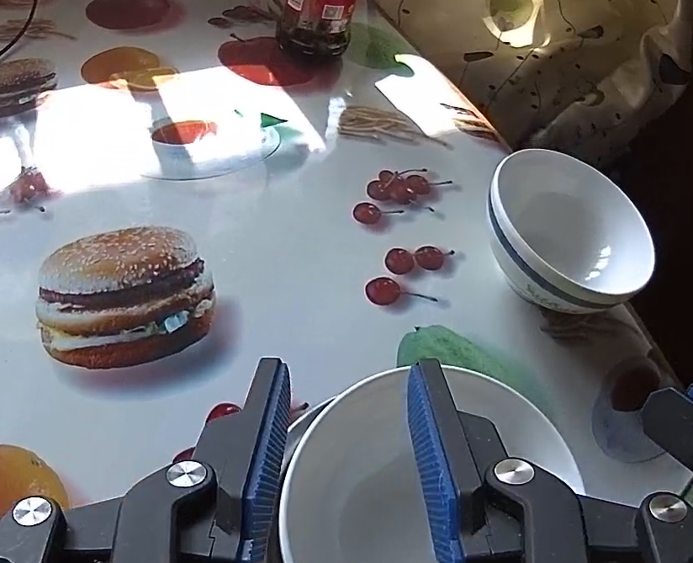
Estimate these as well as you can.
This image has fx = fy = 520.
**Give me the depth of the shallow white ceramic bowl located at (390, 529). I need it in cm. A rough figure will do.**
The shallow white ceramic bowl located at (390, 529) sits about 16 centimeters away.

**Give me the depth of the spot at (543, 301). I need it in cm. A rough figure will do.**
The spot at (543, 301) sits about 27 centimeters away.

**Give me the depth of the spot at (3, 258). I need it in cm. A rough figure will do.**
The spot at (3, 258) sits about 23 centimeters away.

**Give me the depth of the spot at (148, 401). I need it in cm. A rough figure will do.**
The spot at (148, 401) sits about 22 centimeters away.

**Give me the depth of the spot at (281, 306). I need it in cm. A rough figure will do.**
The spot at (281, 306) sits about 26 centimeters away.

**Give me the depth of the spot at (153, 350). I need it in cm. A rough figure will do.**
The spot at (153, 350) sits about 23 centimeters away.

